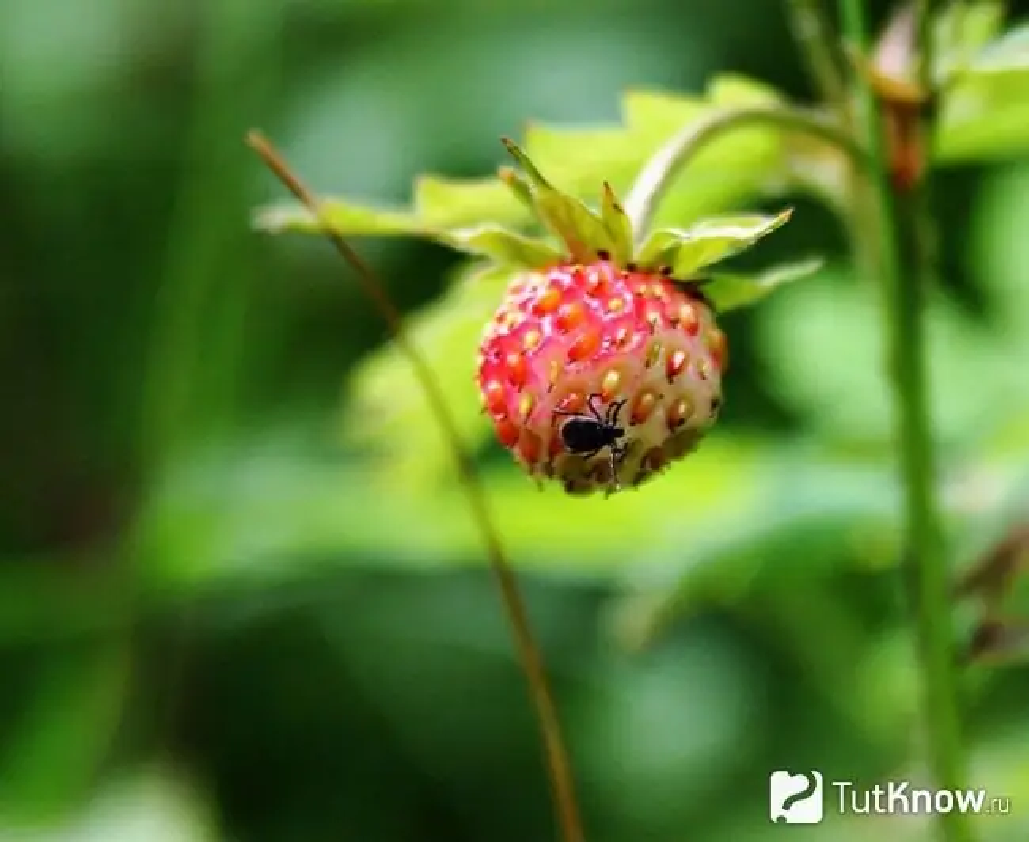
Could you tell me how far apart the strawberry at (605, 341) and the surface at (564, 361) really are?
0.2 centimeters.
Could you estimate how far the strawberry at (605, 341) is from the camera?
11.0 centimeters.
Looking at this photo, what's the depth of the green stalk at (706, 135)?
11.9 centimeters.
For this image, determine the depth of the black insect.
10.9 centimeters.
